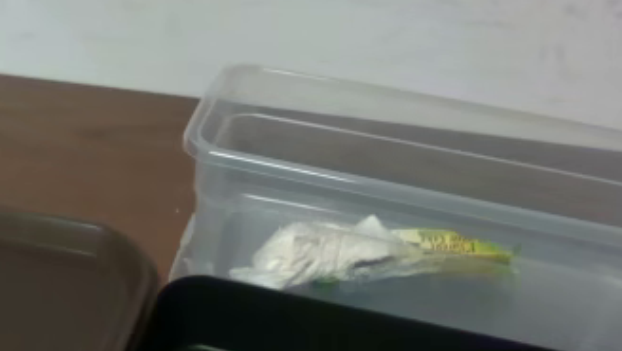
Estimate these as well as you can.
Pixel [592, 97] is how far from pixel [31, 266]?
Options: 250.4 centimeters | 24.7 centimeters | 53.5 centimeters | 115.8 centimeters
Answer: 53.5 centimeters
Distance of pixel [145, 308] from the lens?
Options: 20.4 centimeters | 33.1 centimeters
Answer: 33.1 centimeters
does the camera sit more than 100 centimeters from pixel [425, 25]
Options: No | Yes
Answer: No
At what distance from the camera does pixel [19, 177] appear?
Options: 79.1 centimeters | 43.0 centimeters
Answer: 43.0 centimeters
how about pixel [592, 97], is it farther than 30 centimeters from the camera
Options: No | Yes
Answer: Yes
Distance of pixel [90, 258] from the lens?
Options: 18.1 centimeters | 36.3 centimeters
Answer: 36.3 centimeters
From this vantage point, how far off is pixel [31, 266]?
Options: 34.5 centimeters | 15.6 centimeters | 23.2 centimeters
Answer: 34.5 centimeters
